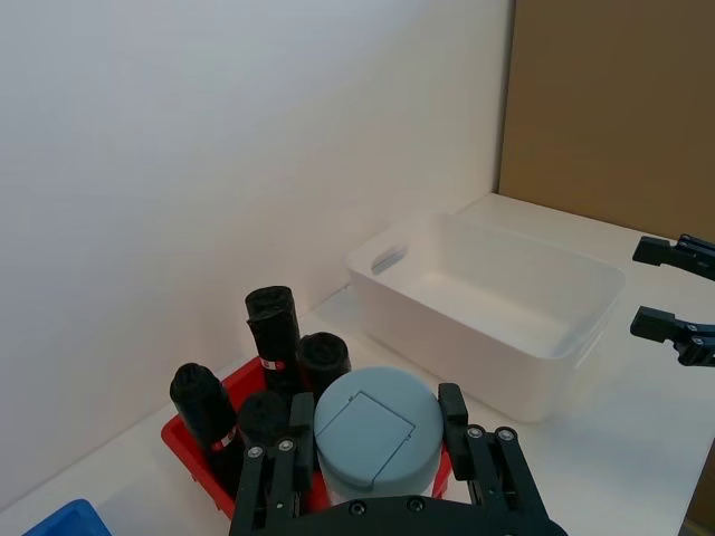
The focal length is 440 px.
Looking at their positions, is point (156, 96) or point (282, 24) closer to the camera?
point (156, 96)

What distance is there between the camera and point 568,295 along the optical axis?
1.843 feet

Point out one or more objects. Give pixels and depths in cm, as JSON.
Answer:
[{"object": "red bin", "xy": [178, 438], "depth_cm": 40.7}, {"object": "white box", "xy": [470, 338], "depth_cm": 44.9}]

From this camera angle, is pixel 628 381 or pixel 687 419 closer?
pixel 687 419

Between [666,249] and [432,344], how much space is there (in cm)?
25.5

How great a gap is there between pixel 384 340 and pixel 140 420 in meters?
0.31

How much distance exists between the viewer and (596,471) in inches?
16.42

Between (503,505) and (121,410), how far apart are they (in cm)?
48.1

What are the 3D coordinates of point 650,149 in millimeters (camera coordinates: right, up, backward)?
(460, 178, -688)

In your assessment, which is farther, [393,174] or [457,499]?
[393,174]

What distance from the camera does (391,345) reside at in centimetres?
56.3

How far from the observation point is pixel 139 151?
1.343 feet

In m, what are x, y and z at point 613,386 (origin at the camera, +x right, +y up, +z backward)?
(0.289, -0.143, -0.496)

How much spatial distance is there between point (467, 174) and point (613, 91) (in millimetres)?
272

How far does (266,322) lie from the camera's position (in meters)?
0.41

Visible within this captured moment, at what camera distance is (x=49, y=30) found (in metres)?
0.33

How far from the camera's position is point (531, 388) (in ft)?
1.40

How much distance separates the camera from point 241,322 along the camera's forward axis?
569 millimetres
